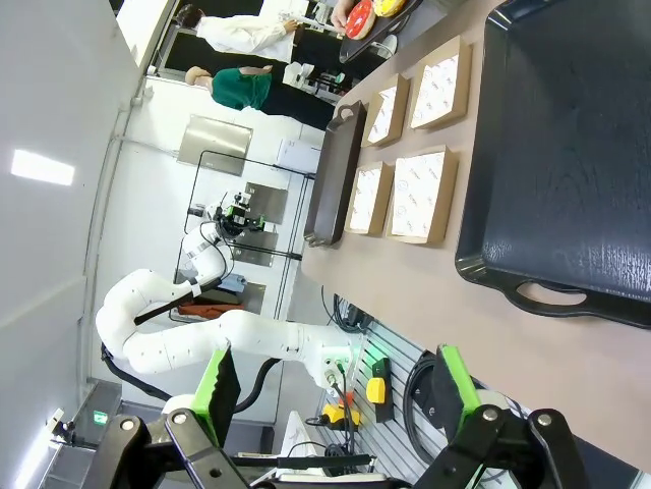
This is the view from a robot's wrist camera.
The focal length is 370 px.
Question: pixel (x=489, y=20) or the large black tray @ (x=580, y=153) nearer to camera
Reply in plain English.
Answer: The large black tray @ (x=580, y=153) is the nearer one.

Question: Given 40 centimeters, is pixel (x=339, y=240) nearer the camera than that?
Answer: no

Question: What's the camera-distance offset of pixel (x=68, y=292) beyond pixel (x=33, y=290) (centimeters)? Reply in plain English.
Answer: By about 66.4 centimeters.

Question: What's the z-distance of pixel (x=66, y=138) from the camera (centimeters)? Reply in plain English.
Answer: 221.5 centimeters, roughly.

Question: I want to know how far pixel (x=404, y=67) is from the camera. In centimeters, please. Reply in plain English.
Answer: The camera is 71.6 centimeters from pixel (x=404, y=67).

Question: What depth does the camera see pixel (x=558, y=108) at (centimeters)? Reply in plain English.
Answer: Its depth is about 32.2 centimeters.

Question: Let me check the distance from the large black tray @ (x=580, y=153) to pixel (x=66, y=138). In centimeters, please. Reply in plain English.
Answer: 306.1 centimeters

